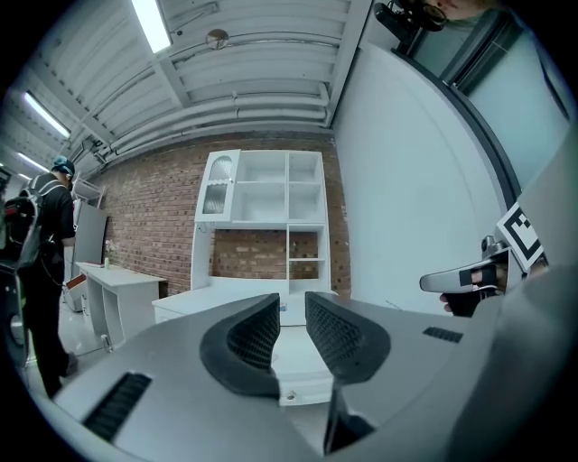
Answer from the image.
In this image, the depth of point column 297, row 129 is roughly 149cm.
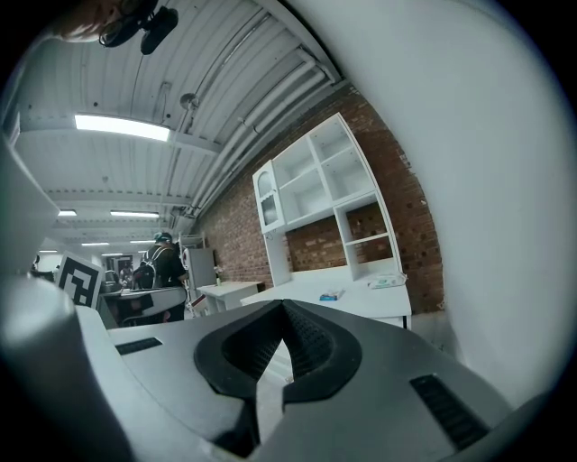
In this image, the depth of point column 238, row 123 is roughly 152cm.
